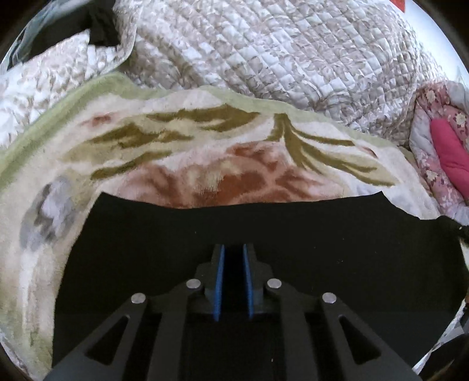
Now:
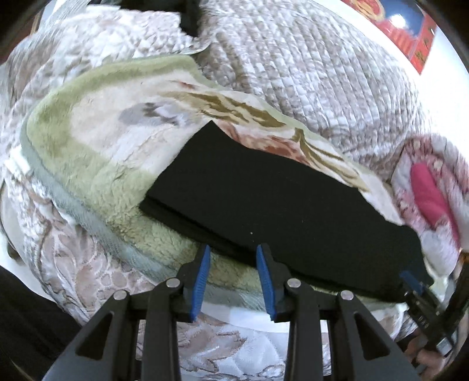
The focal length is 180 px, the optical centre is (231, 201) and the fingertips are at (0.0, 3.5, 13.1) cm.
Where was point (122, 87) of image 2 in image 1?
[21, 176]
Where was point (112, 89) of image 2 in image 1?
[9, 189]
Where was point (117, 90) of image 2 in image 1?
[16, 185]
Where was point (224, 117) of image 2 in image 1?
[141, 158]
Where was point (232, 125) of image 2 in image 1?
[155, 165]
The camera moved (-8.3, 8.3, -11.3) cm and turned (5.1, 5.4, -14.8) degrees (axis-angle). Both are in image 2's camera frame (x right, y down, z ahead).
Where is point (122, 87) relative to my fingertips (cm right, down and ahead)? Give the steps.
Match in image 1: (21, 176)
Lens distortion: too large to triangulate
Depth by eye ~ 18.9 cm
Right of the camera ~ -16.0 cm
Down from the camera ~ -16.8 cm
Offset = (right, down, depth) - fingertips = (-16.0, -16.8, 18.9) - (0.0, 3.5, 13.1) = (-16.0, -20.3, 5.8) cm
Is that point where the fingertips would close? no
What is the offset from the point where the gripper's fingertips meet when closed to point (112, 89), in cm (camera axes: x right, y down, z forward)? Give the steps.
Match in image 1: (9, 189)
Lens distortion: too large to triangulate
Depth by eye ~ 17.1 cm
Right of the camera ~ -16.5 cm
Down from the camera ~ -15.5 cm
Offset = (right, down, depth) - fingertips = (-16.5, -15.5, 17.1) - (0.0, 3.5, 13.1) = (-16.5, -19.0, 4.0) cm
Is that point where the fingertips would close? no
